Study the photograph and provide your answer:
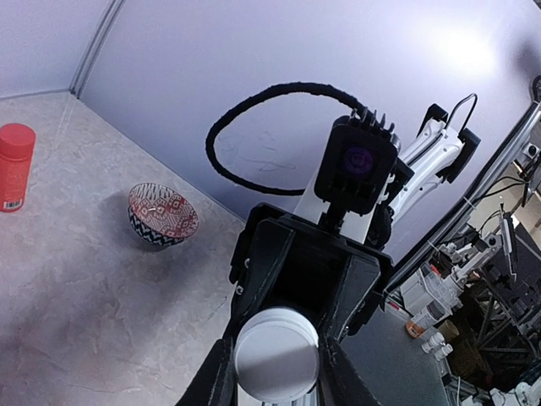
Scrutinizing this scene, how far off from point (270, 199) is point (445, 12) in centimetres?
62.5

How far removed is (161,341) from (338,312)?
0.269 meters

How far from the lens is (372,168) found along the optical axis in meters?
0.141

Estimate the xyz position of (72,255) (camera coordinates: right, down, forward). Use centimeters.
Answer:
(-25.5, 6.6, 32.0)

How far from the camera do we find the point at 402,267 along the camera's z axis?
2.402ft

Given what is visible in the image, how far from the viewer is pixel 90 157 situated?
493mm

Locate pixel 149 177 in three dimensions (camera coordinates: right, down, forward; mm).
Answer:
(-247, -53, 568)

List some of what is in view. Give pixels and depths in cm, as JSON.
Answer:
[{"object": "red-and-white patterned bowl", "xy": [162, 216], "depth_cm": 47.6}]

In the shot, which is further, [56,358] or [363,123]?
[56,358]

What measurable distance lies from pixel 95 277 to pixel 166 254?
131mm

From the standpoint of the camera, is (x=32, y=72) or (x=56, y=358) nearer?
(x=56, y=358)

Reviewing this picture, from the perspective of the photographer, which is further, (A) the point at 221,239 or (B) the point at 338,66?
(B) the point at 338,66

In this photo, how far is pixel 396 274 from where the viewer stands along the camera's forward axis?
0.744 metres

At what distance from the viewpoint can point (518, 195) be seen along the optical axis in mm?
576

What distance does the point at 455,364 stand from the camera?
247.0cm

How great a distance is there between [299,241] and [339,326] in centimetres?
5.9

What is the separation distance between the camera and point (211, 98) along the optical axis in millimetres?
661

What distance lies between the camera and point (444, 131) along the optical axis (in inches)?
14.37
